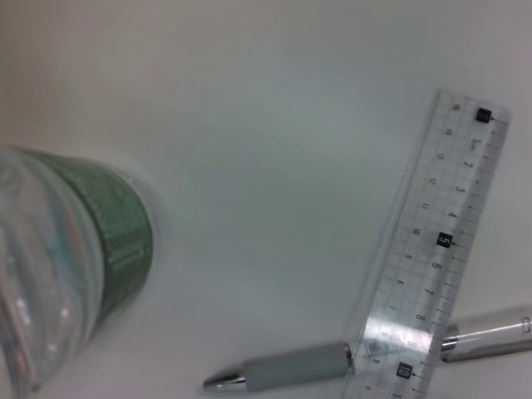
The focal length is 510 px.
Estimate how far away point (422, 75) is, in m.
0.194
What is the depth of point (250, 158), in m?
0.195
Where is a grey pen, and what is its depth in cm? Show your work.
Position in the image: (291, 369)
Edges: (202, 385), (352, 357)
Apparent size = sqrt((352 - 202)**2 + (385 - 357)**2) = 153 px
Real size ~ 5.8 cm
Distance = focal length * real size / apparent size = 510 * 5.8 / 153 = 19.3 cm
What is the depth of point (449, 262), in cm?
19.4
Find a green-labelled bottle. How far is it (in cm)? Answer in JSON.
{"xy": [76, 275], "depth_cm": 10.5}
